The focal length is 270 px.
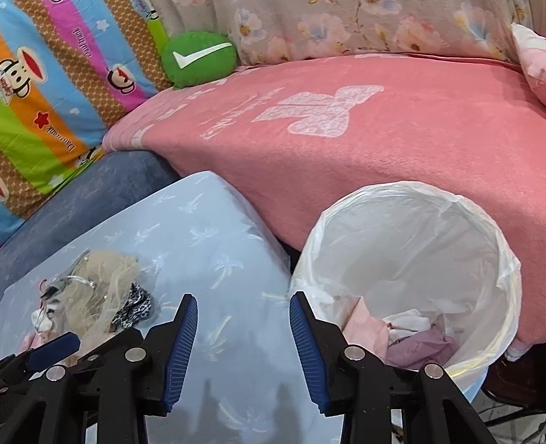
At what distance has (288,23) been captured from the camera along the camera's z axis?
0.877 metres

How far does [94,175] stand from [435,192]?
1007mm

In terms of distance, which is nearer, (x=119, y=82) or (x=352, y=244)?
(x=352, y=244)

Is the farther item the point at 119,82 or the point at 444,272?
the point at 119,82

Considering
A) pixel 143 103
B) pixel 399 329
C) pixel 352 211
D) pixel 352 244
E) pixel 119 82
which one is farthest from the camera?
pixel 143 103

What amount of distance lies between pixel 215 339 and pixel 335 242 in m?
0.188

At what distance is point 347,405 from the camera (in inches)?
2.56

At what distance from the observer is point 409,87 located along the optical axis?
1.668ft

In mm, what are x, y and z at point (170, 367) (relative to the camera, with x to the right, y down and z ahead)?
(-30, 44, 71)

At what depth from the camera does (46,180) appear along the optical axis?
787 millimetres

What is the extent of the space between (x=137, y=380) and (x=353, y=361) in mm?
65

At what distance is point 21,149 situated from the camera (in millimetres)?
653

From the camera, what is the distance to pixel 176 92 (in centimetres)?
110.4

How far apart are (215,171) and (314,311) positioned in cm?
45.3

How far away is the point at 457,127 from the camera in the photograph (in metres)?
0.358

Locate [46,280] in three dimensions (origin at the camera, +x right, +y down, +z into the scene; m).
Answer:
(-0.466, 0.117, 0.417)

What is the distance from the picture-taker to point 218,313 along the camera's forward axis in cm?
27.8

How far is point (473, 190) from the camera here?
27.4 cm

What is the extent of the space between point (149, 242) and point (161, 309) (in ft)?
0.485

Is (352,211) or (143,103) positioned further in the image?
(143,103)

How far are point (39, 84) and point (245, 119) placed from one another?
83.6 cm

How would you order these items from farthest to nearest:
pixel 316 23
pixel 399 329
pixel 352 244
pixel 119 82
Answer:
pixel 119 82
pixel 316 23
pixel 399 329
pixel 352 244

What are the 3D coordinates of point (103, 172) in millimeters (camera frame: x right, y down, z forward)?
(-581, -179, 811)
